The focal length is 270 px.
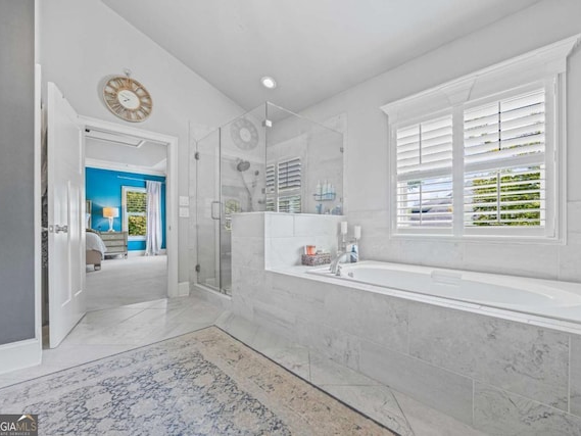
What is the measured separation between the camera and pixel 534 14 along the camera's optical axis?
1.77 metres

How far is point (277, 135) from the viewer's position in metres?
2.72

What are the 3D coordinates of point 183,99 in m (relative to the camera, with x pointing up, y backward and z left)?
(1.50, -3.45, 1.35)

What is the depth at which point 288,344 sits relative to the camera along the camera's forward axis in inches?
77.3

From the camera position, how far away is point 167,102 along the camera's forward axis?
3.33 meters

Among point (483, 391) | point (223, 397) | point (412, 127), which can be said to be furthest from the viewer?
point (412, 127)

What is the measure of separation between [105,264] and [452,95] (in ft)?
22.9

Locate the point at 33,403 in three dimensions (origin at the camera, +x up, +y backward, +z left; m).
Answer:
(-0.90, -1.35, 1.24)

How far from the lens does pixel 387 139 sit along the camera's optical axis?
2598mm

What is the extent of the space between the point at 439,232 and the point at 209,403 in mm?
2052

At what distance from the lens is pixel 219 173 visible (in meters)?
3.18

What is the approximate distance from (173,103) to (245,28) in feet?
4.26

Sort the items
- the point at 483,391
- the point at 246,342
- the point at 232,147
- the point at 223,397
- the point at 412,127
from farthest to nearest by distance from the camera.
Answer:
1. the point at 232,147
2. the point at 412,127
3. the point at 246,342
4. the point at 223,397
5. the point at 483,391

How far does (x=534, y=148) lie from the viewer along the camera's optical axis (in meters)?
1.77

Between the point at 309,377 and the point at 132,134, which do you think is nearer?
the point at 309,377

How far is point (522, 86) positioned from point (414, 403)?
7.04ft

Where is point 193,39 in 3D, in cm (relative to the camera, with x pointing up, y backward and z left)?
(198, -303, 107)

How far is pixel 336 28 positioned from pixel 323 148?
110 centimetres

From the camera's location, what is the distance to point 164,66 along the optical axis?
332 centimetres

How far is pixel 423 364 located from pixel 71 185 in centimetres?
291

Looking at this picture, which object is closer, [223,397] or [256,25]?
[223,397]

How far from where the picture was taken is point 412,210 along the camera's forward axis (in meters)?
2.43

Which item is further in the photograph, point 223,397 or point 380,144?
point 380,144
